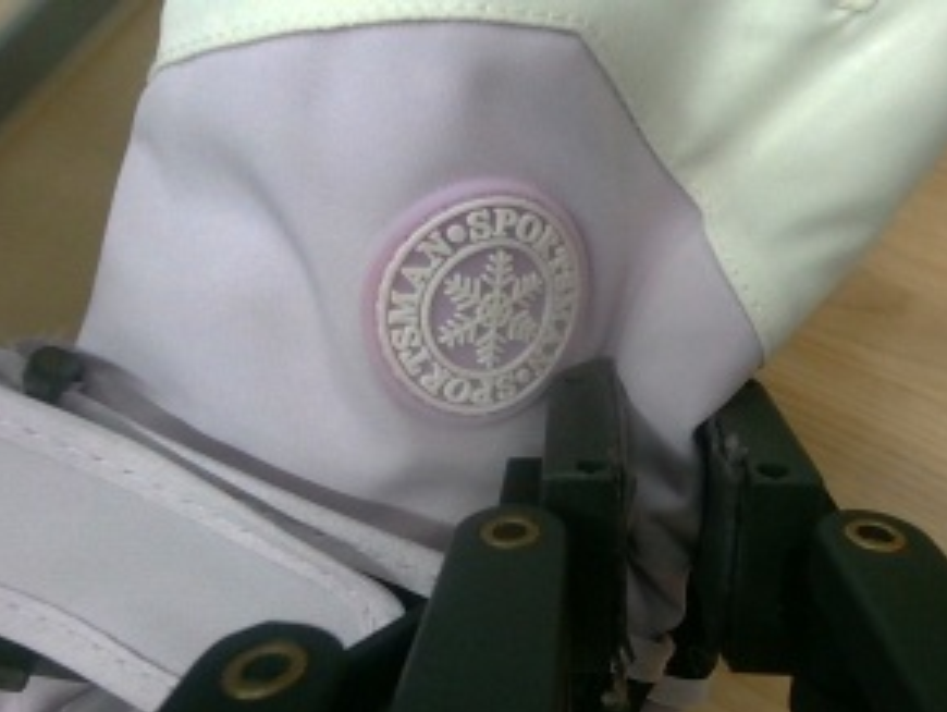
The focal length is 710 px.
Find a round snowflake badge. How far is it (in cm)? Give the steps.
Pixel: (481, 302)
Endpoints: (401, 382), (560, 222)
Apparent span = sqrt((560 - 401)^2 + (382 - 222)^2) = 226 px
Real span: about 2.7 cm
Depth = focal length * real span / apparent span = 710 * 2.7 / 226 = 8.5 cm
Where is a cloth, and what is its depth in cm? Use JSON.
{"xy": [658, 491], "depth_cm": 9.1}
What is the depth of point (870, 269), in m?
0.208
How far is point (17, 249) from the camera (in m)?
0.211
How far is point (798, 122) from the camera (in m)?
0.080
